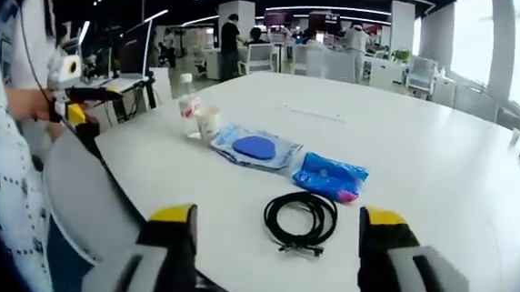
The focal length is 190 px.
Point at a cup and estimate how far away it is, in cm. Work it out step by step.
Location: (207, 116)
Edges: (206, 108), (214, 138)
Apparent span = √((214 − 206)² + (138 − 108)²) = 31 px
True span ≈ 7.9 cm
Distance = focal length × true span ÷ apparent span = 190 × 7.9 ÷ 31 = 48.4 cm
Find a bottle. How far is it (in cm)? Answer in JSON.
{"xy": [189, 101], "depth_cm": 46.1}
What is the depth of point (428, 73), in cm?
216.1
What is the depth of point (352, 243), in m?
0.227
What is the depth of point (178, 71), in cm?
480.1
